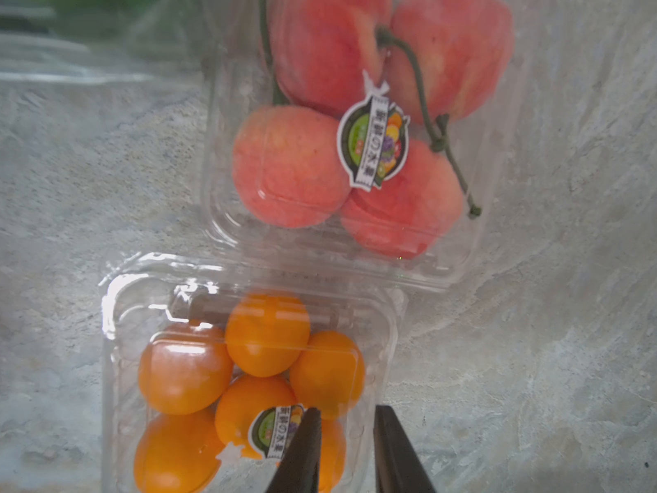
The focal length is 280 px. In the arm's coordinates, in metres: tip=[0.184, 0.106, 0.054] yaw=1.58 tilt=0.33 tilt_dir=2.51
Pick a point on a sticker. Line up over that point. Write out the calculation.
Sticker: pixel (269, 430)
Spot straight below the gripper: (330, 347)
Error right in the picture ≈ -0.028 m
Error up in the picture ≈ -0.018 m
Picture right, in the arm's axes = (cos(yaw), sin(yaw)) = (cos(1.58), sin(1.58)) = (-0.009, 1.000)
Picture up, in the arm's axes = (-sin(yaw), cos(yaw)) = (-1.000, -0.009)
Move = error right * picture right + error up * picture up = -0.028 * (-0.009, 1.000) + (-0.018) * (-1.000, -0.009) = (0.018, -0.028) m
Target = tip + move = (0.184, 0.106) + (0.018, -0.028) = (0.202, 0.078) m
Distance to move = sqrt(0.018^2 + (-0.028)^2) = 0.033 m
Lined up already (within 0.02 m)? 0.033 >= 0.02, so no
